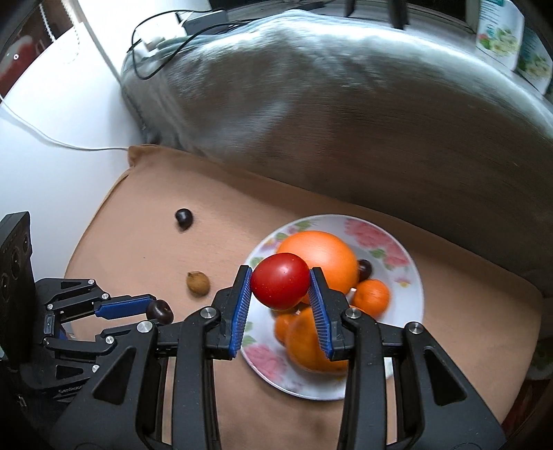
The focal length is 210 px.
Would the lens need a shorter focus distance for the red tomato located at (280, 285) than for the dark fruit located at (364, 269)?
yes
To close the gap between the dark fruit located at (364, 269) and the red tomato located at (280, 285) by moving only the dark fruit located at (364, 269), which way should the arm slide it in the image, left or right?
left
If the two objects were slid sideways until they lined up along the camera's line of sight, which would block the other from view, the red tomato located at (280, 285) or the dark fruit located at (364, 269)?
the red tomato
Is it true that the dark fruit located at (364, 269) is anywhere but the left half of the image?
yes
